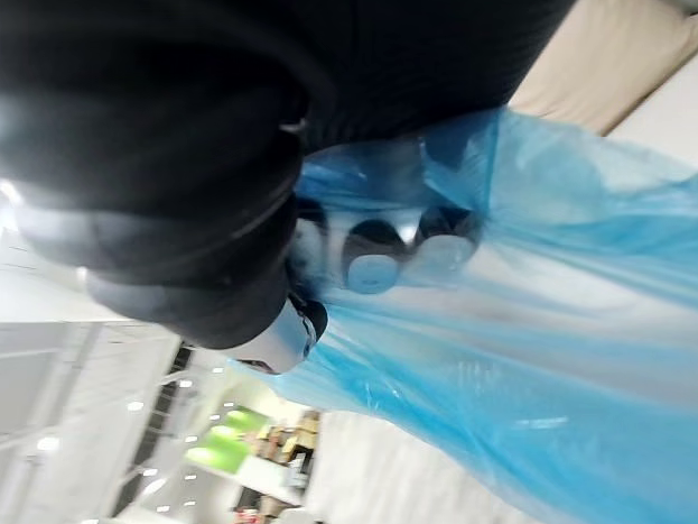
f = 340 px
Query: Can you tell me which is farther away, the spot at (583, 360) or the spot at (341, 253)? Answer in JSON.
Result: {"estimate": "spot at (583, 360)"}
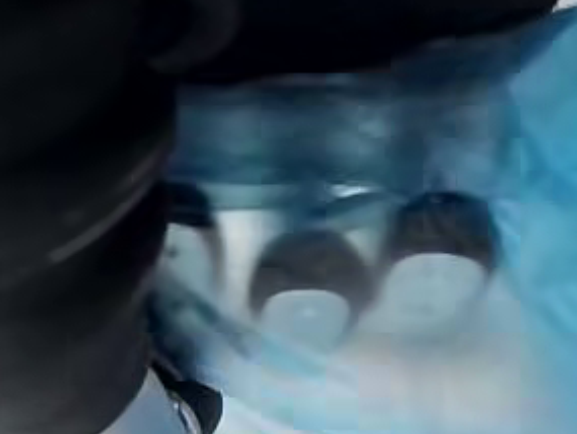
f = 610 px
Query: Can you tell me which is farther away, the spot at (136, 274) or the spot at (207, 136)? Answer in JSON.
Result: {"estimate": "spot at (207, 136)"}
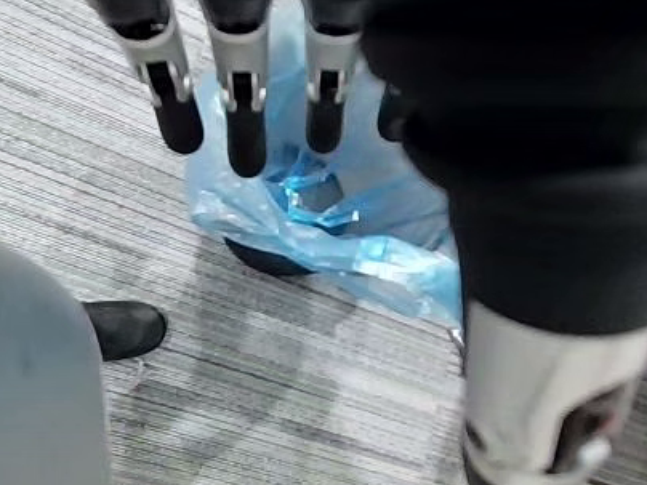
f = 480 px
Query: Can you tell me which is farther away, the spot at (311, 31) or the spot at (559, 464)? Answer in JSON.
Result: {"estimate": "spot at (311, 31)"}
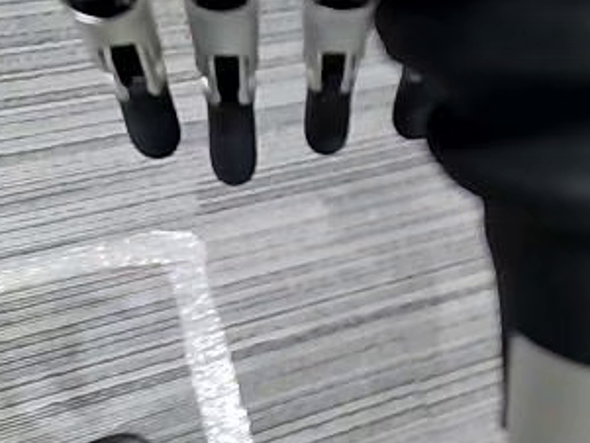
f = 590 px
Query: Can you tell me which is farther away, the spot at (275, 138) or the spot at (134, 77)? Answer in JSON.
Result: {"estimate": "spot at (275, 138)"}
